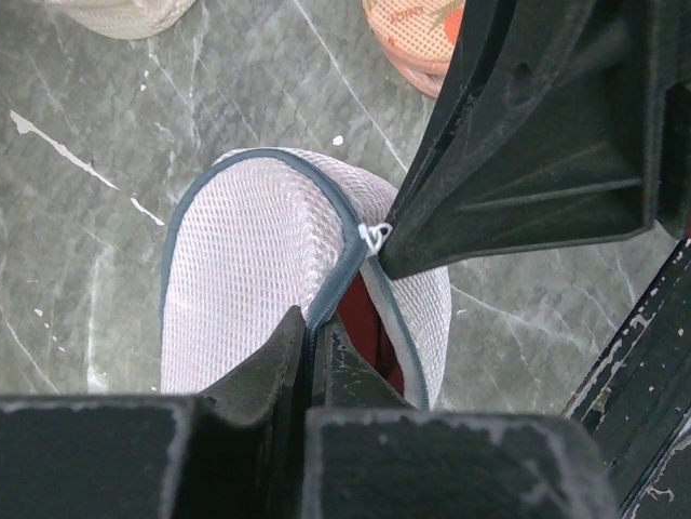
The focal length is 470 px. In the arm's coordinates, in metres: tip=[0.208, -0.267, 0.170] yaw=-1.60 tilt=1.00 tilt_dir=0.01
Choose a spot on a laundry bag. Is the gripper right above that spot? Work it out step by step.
Laundry bag: at (279, 231)
Going straight down, the gripper lands at: (340, 317)
Offset right in the picture: about -0.015 m
Offset up in the picture: about 0.031 m
Picture right, in the arm's axes = (cos(yaw), sin(yaw)) = (cos(-1.60), sin(-1.60)) = (-0.029, -1.000)
Picture up, in the arm's axes = (-sin(yaw), cos(yaw)) = (1.000, -0.029)
Move = offset right * picture right + offset up * picture up = -0.015 * (-0.029, -1.000) + 0.031 * (1.000, -0.029) = (0.031, 0.014) m
Target = tip + move = (0.208, -0.267) + (0.031, 0.014) = (0.239, -0.253) m
Length of the move = sqrt(0.031^2 + 0.014^2) = 0.034 m
Lined up (within 0.02 m)? 0.034 >= 0.02, so no
